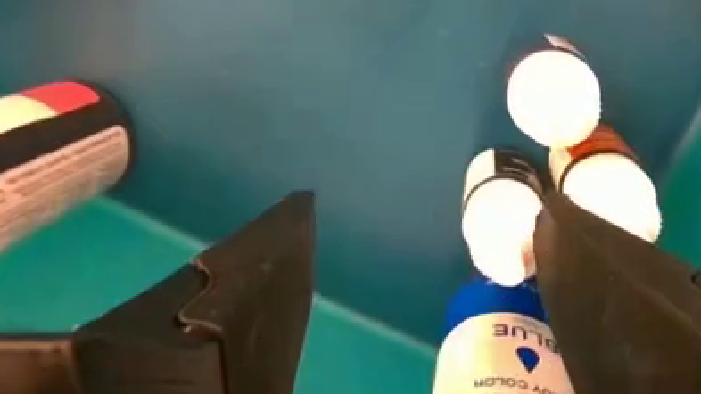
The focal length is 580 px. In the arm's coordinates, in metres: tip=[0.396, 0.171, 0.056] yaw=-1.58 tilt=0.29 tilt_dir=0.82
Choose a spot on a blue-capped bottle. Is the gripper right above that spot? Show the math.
Blue-capped bottle: pixel (503, 385)
Where the gripper would land: (458, 171)
Offset right in the picture ~ 0.014 m
Offset up in the picture ~ -0.031 m
Picture right, in the arm's axes = (cos(yaw), sin(yaw)) = (cos(-1.58), sin(-1.58)) = (-0.009, -1.000)
Picture up, in the arm's axes = (-sin(yaw), cos(yaw)) = (1.000, -0.009)
Move = offset right * picture right + offset up * picture up = 0.014 * (-0.009, -1.000) + (-0.031) * (1.000, -0.009) = (-0.031, -0.014) m
Goal = tip + move = (0.396, 0.171) + (-0.031, -0.014) = (0.365, 0.157) m
Distance to move = sqrt((-0.031)**2 + (-0.014)**2) = 0.034 m
Lined up (within 0.02 m)? 0.034 >= 0.02, so no
